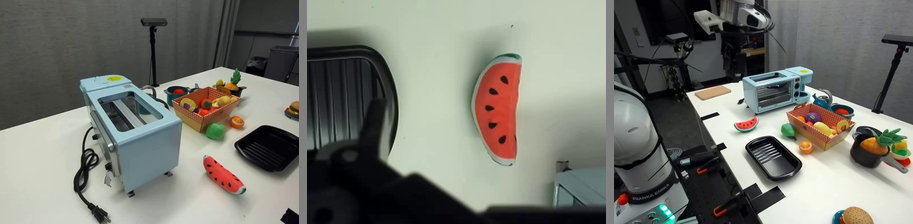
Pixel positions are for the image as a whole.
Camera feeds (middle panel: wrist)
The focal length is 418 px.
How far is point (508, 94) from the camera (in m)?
0.496
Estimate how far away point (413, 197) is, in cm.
9.1
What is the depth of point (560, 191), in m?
0.545
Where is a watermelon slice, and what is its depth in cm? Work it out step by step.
Position in the image: (498, 111)
Endpoints: (492, 159), (498, 56)
Size in pixels = √((498 - 492)² + (159 - 56)²) = 103 px
Real size ≈ 12.6 cm
Depth = focal length × real size / size in pixels = 418 × 12.6 / 103 = 51.1 cm
